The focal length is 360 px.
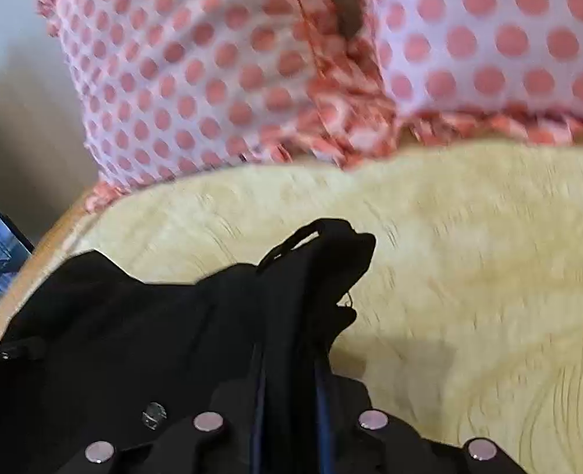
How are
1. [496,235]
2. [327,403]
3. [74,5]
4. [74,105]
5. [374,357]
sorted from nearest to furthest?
[327,403] < [374,357] < [496,235] < [74,5] < [74,105]

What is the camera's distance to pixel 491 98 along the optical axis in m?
0.255

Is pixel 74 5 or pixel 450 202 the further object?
pixel 74 5

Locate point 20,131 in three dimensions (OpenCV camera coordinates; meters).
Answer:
(-0.709, -0.294, 0.710)

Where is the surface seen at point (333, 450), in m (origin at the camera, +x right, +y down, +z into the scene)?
(0.009, 0.045, 0.065)

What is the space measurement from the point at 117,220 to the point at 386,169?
37.0 cm

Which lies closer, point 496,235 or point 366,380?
point 366,380

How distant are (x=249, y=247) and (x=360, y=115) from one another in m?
0.169

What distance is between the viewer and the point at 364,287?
8.18 inches

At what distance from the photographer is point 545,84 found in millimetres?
219

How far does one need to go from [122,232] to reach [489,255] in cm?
40.8

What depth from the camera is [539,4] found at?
181 mm

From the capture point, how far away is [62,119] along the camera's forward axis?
2.160 feet

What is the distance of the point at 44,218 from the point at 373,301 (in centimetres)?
114.0

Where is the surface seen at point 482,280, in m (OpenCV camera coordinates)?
(0.106, 0.023, 0.176)

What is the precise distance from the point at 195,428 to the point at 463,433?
118 millimetres

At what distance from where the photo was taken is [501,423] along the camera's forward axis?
119 mm

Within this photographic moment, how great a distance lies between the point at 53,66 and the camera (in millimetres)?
557

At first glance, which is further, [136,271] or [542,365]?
[136,271]

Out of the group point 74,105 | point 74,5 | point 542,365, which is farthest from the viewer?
point 74,105

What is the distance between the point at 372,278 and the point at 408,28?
22.9 cm

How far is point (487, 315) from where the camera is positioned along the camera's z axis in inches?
6.30

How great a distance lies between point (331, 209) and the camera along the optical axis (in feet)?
0.912
